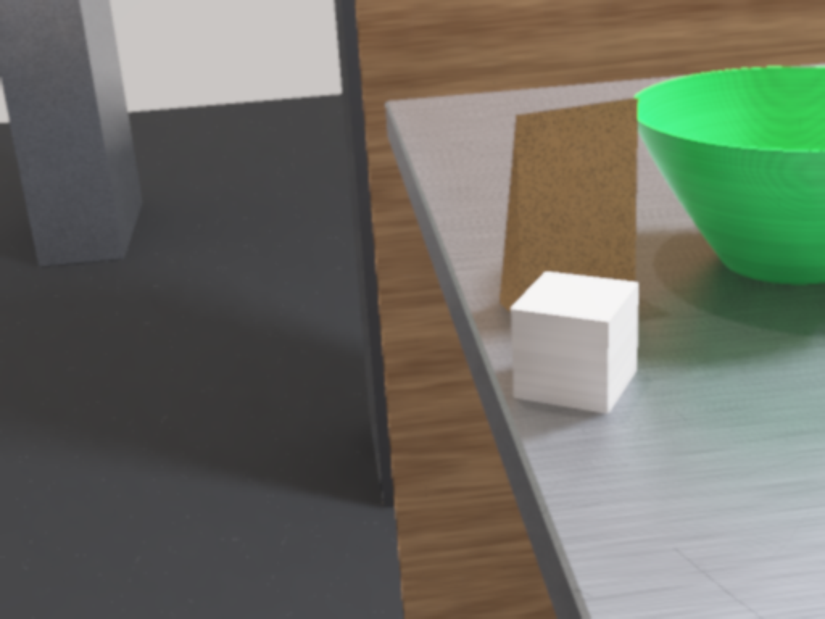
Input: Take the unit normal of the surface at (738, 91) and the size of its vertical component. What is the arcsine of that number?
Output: 24°.
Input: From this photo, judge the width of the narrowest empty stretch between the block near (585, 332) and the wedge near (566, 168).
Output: 35 millimeters.
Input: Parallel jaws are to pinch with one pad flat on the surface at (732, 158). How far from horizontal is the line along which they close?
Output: 21°.
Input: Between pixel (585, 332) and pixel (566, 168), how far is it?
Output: 95 millimeters.
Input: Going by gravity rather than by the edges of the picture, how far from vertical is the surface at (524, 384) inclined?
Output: 0°.
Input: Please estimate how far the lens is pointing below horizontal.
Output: 24°.
